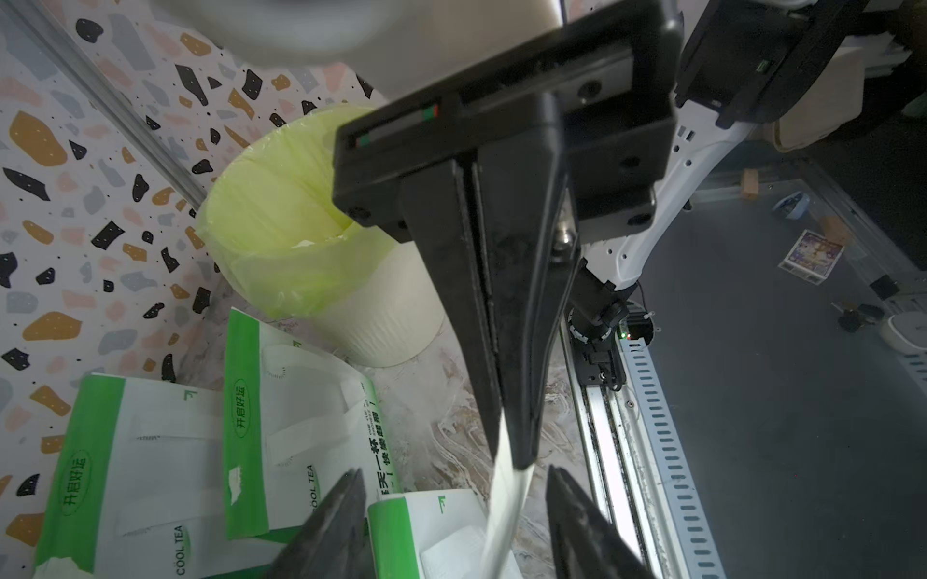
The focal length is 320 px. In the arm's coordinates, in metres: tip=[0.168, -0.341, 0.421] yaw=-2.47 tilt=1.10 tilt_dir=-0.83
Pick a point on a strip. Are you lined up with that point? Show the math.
Strip: at (504, 506)
Spot straight below the gripper: (503, 539)
Gap right in the image ≈ 0.013 m
Gap up in the image ≈ -0.006 m, ignoring height (the point only appears above the landing spot because of the viewpoint)
Image right, in the arm's axes = (cos(yaw), sin(yaw)) = (cos(-2.47), sin(-2.47)) = (-0.783, -0.622)
Image up, in the arm's axes = (-sin(yaw), cos(yaw)) = (0.622, -0.783)
Move = gap right * image right + gap up * image up = 0.013 * (-0.783, -0.622) + (-0.006) * (0.622, -0.783) = (-0.014, -0.003) m
New position = tip + move = (0.168, -0.341) + (-0.014, -0.003) = (0.154, -0.344) m
Distance to move = sqrt((-0.014)^2 + (-0.003)^2) = 0.014 m
Lined up (within 0.02 m)? 0.014 < 0.02, so yes
